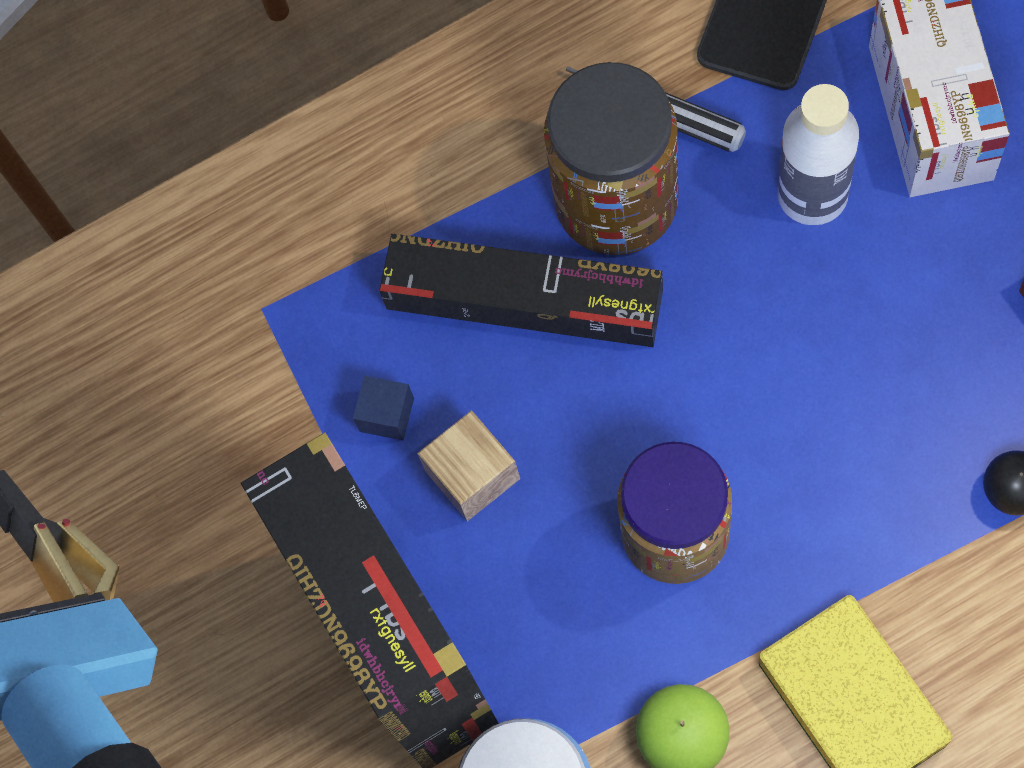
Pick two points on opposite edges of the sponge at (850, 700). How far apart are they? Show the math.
Physical size ≈ 7.6 cm
Edges: (805, 732), (902, 665)
Size in pixels = √((902 − 805)² + (732 − 665)²) = 118 px
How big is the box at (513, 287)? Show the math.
Physical size ≈ 19.1 cm
Edges: (384, 269), (659, 309)
Size in pixels = √((659 − 384)² + (309 − 269)²) = 278 px
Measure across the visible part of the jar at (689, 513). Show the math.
Physical size ≈ 7.0 cm
Edges: (618, 513), (730, 513)
Size in pixels = 730 − 618 = 112 px
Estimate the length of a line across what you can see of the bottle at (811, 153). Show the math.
Physical size ≈ 4.8 cm
Edges: (781, 150), (854, 158)
Size in pixels = √((854 − 781)² + (158 − 150)²) = 73 px
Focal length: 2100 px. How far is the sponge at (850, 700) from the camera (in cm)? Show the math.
Depth = focal length × physical size ÷ size in pixels = 2100 × 7.6 ÷ 118 = 135.3 cm
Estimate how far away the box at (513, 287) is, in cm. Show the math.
Depth = focal length × physical size ÷ size in pixels = 2100 × 19.1 ÷ 278 = 144.3 cm
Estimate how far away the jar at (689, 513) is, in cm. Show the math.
Depth = focal length × physical size ÷ size in pixels = 2100 × 7.0 ÷ 112 = 131.2 cm
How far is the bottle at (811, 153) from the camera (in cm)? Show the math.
Depth = focal length × physical size ÷ size in pixels = 2100 × 4.8 ÷ 73 = 138.1 cm
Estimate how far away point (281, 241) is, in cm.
149.8
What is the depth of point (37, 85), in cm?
255.7
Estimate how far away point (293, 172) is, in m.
1.514
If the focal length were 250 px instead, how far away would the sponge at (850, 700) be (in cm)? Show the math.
Depth = focal length × physical size ÷ size in pixels = 250 × 7.6 ÷ 118 = 16.1 cm
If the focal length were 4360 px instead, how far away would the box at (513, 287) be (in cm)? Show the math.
Depth = focal length × physical size ÷ size in pixels = 4360 × 19.1 ÷ 278 = 299.6 cm
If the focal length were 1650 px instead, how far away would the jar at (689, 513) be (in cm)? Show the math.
Depth = focal length × physical size ÷ size in pixels = 1650 × 7.0 ÷ 112 = 103.1 cm
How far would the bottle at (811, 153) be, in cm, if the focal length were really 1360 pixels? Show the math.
Depth = focal length × physical size ÷ size in pixels = 1360 × 4.8 ÷ 73 = 89.4 cm
